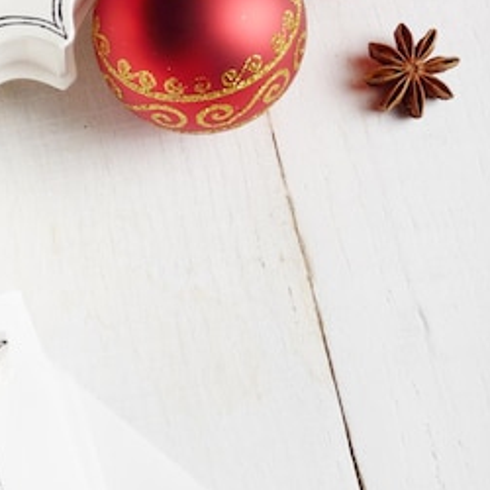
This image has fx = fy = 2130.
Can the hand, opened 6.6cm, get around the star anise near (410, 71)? Yes.
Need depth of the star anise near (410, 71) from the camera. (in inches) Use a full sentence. The distance between the lens and the star anise near (410, 71) is 24.9in.
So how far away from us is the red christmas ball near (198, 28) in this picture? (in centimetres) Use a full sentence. The red christmas ball near (198, 28) sits 58.3cm from the camera.
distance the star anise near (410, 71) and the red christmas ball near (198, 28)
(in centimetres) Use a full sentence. The Euclidean distance from the star anise near (410, 71) to the red christmas ball near (198, 28) measures 8.2cm.
